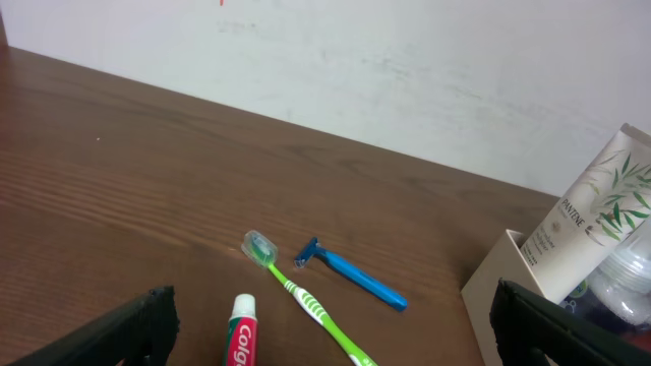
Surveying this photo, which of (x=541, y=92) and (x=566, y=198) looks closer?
(x=566, y=198)

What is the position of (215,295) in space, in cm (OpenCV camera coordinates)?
(-9.6, 9.4, 27.7)

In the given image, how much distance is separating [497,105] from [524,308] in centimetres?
58.0

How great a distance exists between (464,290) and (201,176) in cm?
33.1

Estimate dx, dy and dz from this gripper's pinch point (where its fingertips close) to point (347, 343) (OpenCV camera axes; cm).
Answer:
(1.6, 9.3, 16.6)

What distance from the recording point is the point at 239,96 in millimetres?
594

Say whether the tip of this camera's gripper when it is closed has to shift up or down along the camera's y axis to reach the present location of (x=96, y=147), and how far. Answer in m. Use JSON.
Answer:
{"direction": "up", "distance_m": 0.078}

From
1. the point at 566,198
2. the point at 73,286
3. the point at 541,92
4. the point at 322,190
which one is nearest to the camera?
the point at 73,286

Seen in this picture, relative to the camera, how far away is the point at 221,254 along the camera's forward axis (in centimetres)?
31.5

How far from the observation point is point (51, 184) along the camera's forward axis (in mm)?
329

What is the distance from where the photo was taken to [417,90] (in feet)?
1.872

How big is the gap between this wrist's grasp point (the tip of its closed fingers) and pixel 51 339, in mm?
230

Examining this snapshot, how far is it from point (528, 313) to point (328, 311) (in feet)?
0.770

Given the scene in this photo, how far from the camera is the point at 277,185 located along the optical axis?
1.427 feet

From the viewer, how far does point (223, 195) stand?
1.276 ft

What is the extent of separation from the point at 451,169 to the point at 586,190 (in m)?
0.380

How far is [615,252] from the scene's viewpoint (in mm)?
254

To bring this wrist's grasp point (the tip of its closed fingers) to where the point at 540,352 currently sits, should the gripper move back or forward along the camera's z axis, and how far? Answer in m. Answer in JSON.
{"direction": "back", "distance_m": 0.018}

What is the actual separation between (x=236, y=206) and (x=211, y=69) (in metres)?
0.313

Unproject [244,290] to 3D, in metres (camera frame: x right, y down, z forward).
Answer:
(-0.073, 0.093, 0.288)

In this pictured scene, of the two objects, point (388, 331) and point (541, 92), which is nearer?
point (388, 331)

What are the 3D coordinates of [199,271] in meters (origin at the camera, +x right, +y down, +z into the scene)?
(-0.114, 0.078, 0.292)

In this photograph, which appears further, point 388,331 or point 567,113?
point 567,113

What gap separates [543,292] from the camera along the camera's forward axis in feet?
0.832

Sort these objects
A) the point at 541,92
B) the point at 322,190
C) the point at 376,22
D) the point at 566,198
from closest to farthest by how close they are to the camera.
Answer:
the point at 566,198
the point at 322,190
the point at 376,22
the point at 541,92

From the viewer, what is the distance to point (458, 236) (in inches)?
17.73

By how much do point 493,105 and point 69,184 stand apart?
622 millimetres
